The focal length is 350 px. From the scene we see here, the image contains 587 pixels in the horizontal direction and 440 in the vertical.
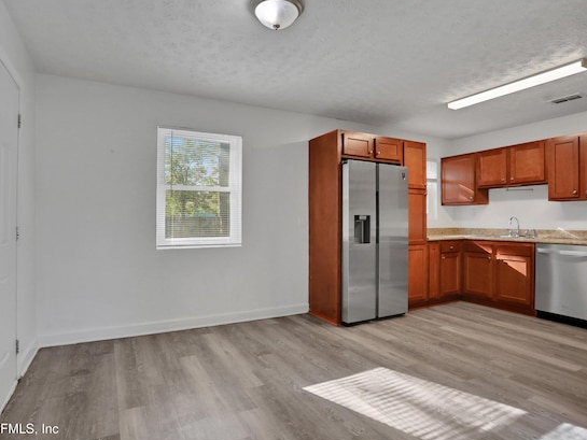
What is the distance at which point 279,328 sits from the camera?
382 cm

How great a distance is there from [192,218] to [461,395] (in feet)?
9.54

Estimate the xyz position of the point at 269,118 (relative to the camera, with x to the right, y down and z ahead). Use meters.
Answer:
(-0.29, -1.23, 4.30)

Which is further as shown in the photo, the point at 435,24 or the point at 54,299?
the point at 54,299

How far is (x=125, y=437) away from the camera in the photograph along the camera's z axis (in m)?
1.88

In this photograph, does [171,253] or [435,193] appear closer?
[171,253]

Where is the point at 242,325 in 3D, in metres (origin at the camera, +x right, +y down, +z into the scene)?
(-0.57, 1.17, 3.93)

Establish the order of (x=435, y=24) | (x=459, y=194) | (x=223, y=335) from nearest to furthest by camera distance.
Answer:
1. (x=435, y=24)
2. (x=223, y=335)
3. (x=459, y=194)

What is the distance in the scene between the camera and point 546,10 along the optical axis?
2341 mm

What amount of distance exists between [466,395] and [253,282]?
2.44 metres

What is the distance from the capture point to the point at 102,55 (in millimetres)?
2899

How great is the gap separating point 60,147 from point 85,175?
1.06 feet

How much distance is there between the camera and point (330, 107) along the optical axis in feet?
14.1

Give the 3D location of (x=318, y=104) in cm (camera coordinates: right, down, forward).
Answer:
(29, -137, 422)

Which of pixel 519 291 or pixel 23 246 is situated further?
pixel 519 291

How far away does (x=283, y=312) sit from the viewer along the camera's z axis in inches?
171

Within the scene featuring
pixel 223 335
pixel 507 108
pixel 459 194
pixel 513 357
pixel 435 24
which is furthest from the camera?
pixel 459 194

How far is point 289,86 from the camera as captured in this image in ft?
11.9

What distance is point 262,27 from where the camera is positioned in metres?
2.54

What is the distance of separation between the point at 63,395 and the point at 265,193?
8.89ft

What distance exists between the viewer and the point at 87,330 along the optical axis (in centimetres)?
333

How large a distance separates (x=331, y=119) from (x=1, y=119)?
11.6ft

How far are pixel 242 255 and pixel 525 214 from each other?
4.00 meters
